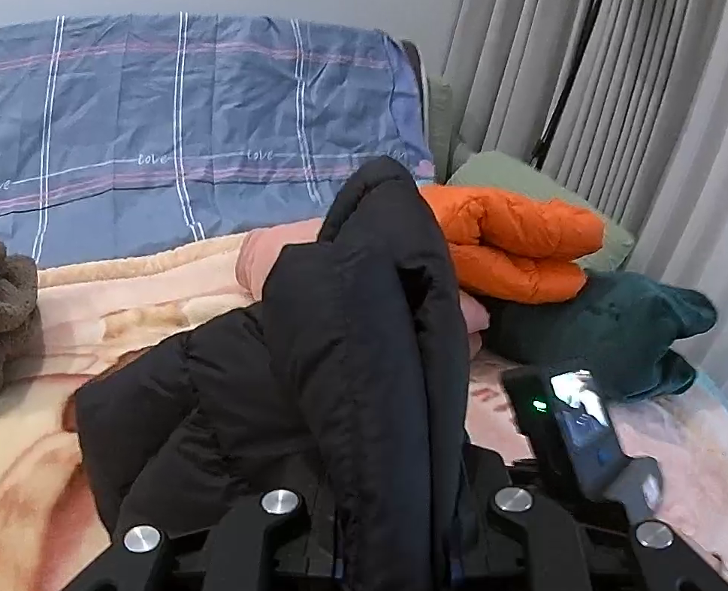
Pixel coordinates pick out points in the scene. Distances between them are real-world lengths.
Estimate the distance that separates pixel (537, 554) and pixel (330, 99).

Best guess: 116.9 centimeters.

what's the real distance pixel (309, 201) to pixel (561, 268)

About 64.4 centimeters apart.

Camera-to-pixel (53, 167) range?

Close to 78.2 centimeters.

